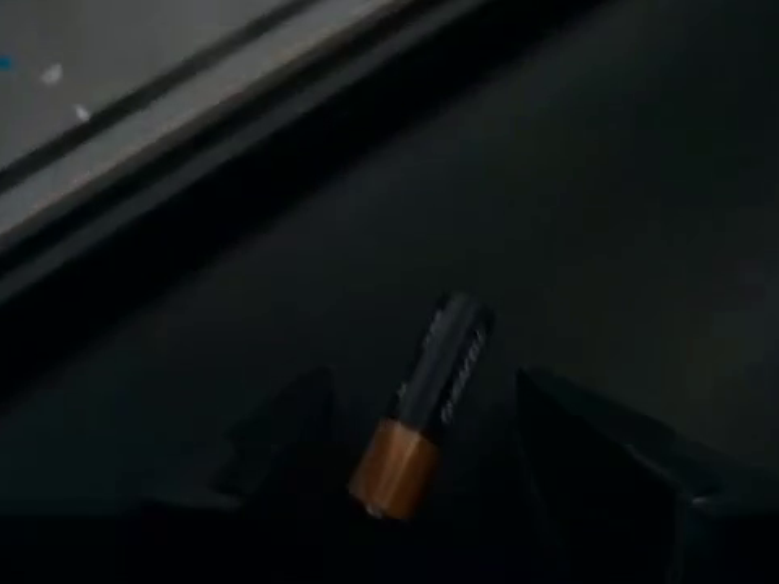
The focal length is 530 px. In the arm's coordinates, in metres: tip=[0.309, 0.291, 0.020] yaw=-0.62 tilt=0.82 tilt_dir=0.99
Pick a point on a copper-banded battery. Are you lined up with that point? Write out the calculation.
Copper-banded battery: at (401, 455)
Spot straight below the gripper: (426, 394)
Offset right in the picture ≈ -0.005 m
Offset up in the picture ≈ -0.013 m
Picture right, in the arm's axes = (cos(yaw), sin(yaw)) = (cos(-0.62), sin(-0.62)) = (0.814, -0.581)
Picture up, in the arm's axes = (-sin(yaw), cos(yaw)) = (0.581, 0.814)
Move = offset right · picture right + offset up · picture up = -0.005 · (0.814, -0.581) + (-0.013) · (0.581, 0.814) = (-0.012, -0.008) m
New position = tip + move = (0.309, 0.291) + (-0.012, -0.008) = (0.297, 0.283) m
Length of the move = √((-0.012)² + (-0.008)²) = 0.014 m
Lined up (within 0.02 m)? 0.014 < 0.02, so yes
